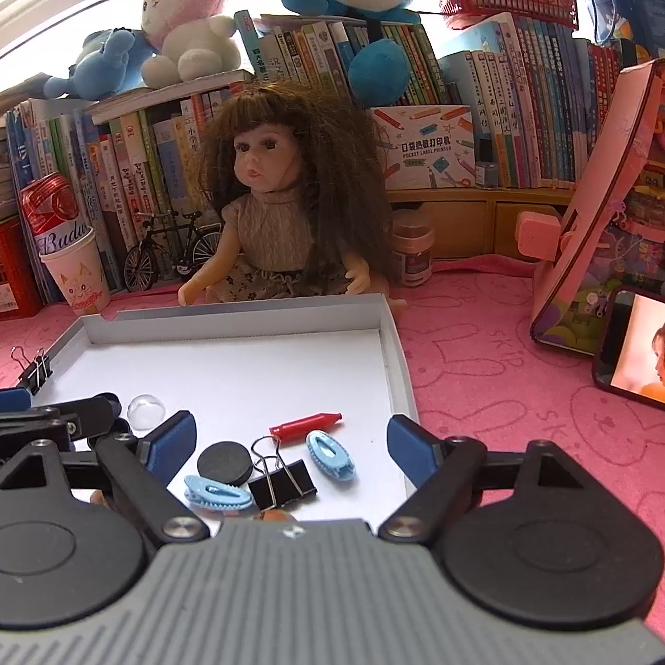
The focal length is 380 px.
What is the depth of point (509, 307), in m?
0.328
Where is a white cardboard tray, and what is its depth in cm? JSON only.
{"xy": [249, 368], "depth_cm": 29.6}
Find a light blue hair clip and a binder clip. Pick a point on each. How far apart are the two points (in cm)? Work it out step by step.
Light blue hair clip: pixel (329, 456), depth ~ 20.6 cm
Binder clip: pixel (284, 486), depth ~ 18.8 cm
Offset in the image plane ~ 2.8 cm
Depth offset = 20.6 - 18.8 = 1.8 cm
Total distance = sqrt(offset in the image plane**2 + depth offset**2) = sqrt(2.8**2 + 1.8**2) = 3.3 cm
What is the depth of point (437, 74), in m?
0.369
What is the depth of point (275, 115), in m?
0.280
